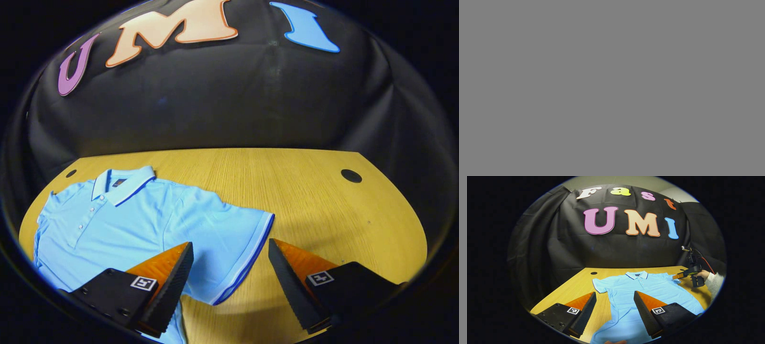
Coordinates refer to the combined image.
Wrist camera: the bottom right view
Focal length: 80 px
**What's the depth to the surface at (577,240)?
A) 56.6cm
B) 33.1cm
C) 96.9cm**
A

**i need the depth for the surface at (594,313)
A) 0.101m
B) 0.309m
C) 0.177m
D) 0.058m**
C

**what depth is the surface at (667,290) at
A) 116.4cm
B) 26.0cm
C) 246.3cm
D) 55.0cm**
B

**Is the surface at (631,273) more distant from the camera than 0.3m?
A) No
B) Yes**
B

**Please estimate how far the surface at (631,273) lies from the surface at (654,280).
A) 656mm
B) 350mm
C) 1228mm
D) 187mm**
D

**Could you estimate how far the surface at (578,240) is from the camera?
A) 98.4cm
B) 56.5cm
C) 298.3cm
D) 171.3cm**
B

